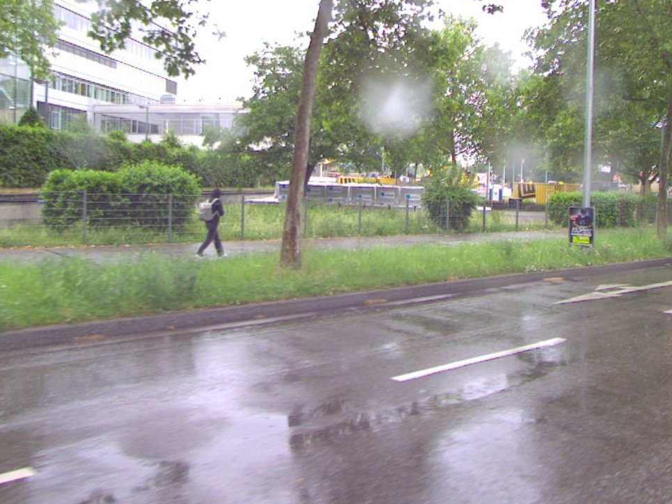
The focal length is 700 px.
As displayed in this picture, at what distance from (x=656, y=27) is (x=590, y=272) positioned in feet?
36.7

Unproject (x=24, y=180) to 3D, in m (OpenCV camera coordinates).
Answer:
(-10.01, -2.20, 21.59)

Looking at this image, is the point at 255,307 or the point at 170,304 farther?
the point at 255,307

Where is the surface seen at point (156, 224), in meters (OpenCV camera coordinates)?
(-5.16, -0.74, 19.67)

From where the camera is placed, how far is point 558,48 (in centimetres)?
2224

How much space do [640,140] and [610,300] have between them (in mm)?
37415

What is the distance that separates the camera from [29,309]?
7.09 meters

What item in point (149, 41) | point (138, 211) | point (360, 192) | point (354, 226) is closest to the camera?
point (149, 41)

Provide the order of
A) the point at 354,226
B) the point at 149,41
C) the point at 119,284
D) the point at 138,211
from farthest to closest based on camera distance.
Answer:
the point at 354,226
the point at 138,211
the point at 149,41
the point at 119,284

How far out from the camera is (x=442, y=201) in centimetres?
2847

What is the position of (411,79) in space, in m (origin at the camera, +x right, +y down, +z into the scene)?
(1.65, -3.67, 15.35)

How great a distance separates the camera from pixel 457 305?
10.00 metres

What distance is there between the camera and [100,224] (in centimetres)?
1844

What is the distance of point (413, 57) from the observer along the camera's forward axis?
1431 centimetres

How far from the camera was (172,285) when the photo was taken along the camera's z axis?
8.00 m

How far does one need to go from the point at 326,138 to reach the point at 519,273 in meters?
17.9

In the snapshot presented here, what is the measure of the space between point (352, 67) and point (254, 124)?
16784 millimetres

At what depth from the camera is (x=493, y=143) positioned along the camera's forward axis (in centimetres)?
5156

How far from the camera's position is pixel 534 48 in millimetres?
22160

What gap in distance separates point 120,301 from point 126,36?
586cm

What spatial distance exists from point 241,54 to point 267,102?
3760 mm

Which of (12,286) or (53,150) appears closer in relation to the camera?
(12,286)
